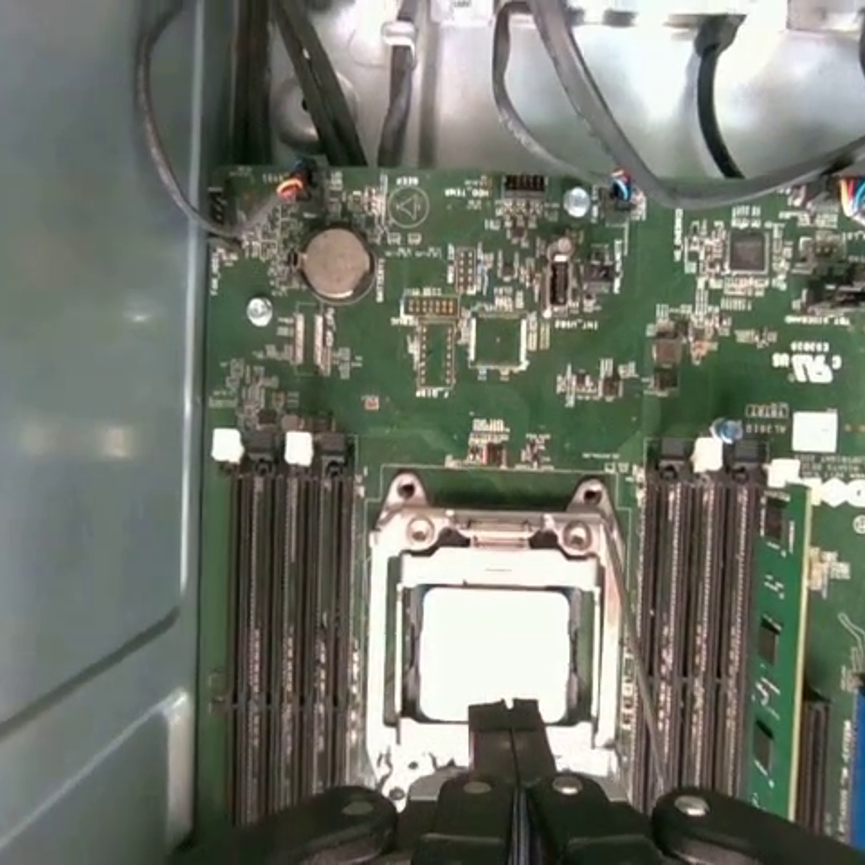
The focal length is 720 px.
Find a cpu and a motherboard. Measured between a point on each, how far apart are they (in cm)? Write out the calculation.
Cpu: pixel (496, 655), depth ~ 20.9 cm
Motherboard: pixel (487, 361), depth ~ 21.5 cm
Offset across the image ~ 8.7 cm
Depth offset = 21.5 - 20.9 = 0.6 cm
Total distance = sqrt(offset across the image**2 + depth offset**2) = sqrt(8.7**2 + 0.6**2) = 8.7 cm
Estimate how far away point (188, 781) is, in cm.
22.0
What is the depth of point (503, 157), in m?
0.228
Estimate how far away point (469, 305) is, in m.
0.215
